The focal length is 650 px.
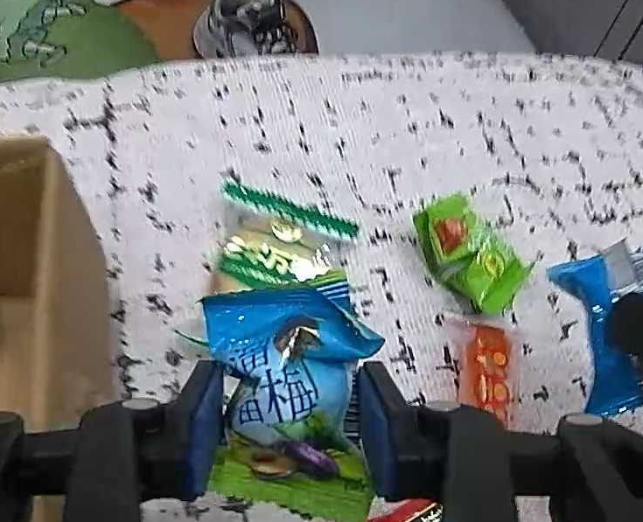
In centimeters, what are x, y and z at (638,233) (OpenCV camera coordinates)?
(18.2, -1.3, 34.2)

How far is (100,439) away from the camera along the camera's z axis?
0.09m

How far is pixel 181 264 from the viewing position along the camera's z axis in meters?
0.29

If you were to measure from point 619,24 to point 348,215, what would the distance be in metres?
0.98

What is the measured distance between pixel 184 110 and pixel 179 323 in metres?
0.12

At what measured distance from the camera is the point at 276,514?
0.783 feet

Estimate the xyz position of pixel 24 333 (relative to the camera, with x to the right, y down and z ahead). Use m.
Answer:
(-0.123, 0.031, 0.250)

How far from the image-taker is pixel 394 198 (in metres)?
0.33

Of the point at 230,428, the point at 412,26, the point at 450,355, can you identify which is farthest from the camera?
the point at 412,26

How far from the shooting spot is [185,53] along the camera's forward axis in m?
1.02

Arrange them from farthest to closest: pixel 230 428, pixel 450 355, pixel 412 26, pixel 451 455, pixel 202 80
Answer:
1. pixel 412 26
2. pixel 202 80
3. pixel 450 355
4. pixel 230 428
5. pixel 451 455

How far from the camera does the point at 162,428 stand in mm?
104

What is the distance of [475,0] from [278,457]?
1.37 m

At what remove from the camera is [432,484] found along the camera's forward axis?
0.324 feet

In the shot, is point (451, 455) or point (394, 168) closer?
point (451, 455)

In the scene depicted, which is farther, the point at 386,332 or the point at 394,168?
the point at 394,168

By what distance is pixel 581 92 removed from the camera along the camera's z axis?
0.39m

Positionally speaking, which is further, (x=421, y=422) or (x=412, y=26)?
(x=412, y=26)

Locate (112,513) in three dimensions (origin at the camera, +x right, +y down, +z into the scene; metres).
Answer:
(-0.024, 0.030, 0.070)

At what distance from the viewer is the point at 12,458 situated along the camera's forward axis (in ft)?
0.27

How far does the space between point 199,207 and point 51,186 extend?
0.12 metres

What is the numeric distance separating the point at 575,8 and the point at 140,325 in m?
1.17

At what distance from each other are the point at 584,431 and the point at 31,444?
8.5 centimetres
